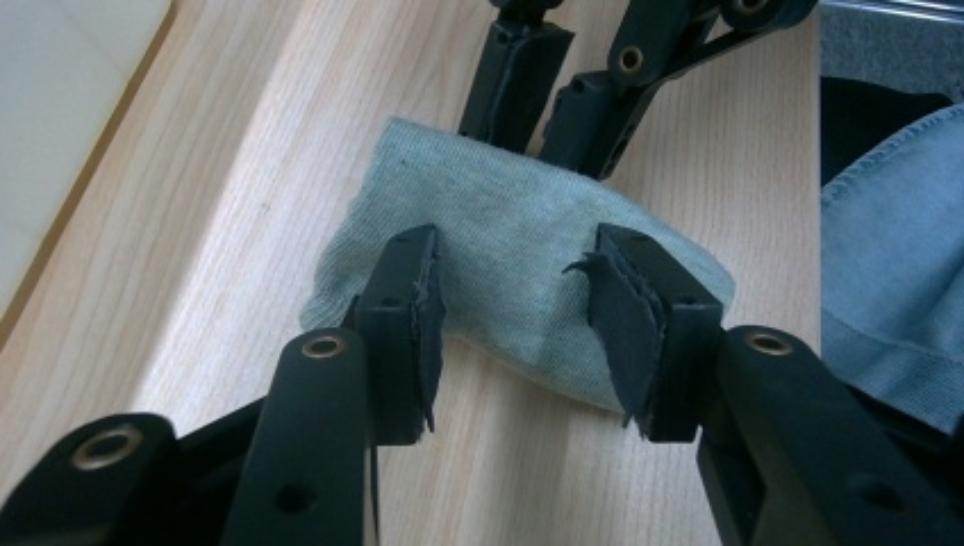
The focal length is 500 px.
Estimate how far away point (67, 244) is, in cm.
14.6
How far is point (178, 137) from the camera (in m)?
0.16
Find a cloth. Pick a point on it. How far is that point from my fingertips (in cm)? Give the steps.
Where the fingertips would meet: at (504, 251), depth: about 10.8 cm
Cloth: at (517, 210), depth: about 9.3 cm
Forward = object depth - fingertip depth = 9.3 - 10.8 = -1.5 cm
Right of the fingertips: about 0.2 cm
Down from the fingertips: about -0.7 cm
Straight-line distance = sqrt(forward^2 + right^2 + down^2) = sqrt((-1.5)^2 + 0.2^2 + (-0.7)^2) = 1.7 cm
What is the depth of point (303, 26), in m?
0.17
